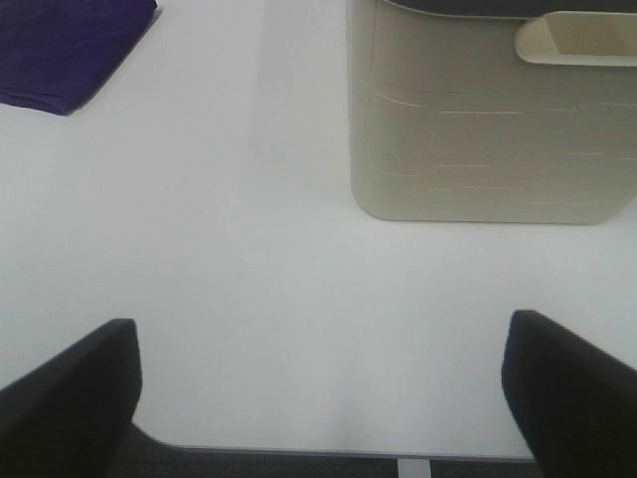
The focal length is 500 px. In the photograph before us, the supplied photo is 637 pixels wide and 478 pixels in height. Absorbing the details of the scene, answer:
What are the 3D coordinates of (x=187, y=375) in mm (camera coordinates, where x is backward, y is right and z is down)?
(-333, -87, 102)

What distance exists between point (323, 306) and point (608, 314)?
0.671 ft

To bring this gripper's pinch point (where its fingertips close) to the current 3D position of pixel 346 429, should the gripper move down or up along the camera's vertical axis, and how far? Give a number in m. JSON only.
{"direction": "down", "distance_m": 0.100}

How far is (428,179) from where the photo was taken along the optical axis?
33.9cm

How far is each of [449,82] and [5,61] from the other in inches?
17.71

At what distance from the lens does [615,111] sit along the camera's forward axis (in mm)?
270

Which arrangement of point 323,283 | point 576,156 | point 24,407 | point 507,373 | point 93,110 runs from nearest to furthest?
point 24,407, point 507,373, point 576,156, point 323,283, point 93,110

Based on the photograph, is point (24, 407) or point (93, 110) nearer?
point (24, 407)

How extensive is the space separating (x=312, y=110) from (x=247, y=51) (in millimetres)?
109

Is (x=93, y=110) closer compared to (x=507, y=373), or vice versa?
(x=507, y=373)

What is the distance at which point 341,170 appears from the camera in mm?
433

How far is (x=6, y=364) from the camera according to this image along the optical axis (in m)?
0.336

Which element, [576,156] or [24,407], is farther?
[576,156]

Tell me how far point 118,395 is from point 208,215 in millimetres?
304

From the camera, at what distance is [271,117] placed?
0.469 m

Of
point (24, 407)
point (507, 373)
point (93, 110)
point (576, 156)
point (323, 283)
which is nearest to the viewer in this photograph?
point (24, 407)

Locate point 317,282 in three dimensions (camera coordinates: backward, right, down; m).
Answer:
(-0.373, -0.001, 0.045)

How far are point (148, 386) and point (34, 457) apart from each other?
0.885 feet

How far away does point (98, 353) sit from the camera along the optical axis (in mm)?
99

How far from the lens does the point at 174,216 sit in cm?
40.4

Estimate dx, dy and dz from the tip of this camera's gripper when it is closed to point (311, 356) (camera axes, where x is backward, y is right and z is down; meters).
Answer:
(-0.221, -0.005, 0.060)

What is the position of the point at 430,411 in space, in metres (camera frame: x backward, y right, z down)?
(-0.322, 0.072, 0.122)

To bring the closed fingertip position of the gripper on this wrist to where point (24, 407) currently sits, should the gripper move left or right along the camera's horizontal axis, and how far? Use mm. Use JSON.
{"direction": "left", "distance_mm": 47}

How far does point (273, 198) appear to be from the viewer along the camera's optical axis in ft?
1.363

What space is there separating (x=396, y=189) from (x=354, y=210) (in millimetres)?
62

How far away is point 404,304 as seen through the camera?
0.363 m

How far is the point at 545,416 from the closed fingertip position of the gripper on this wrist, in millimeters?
50
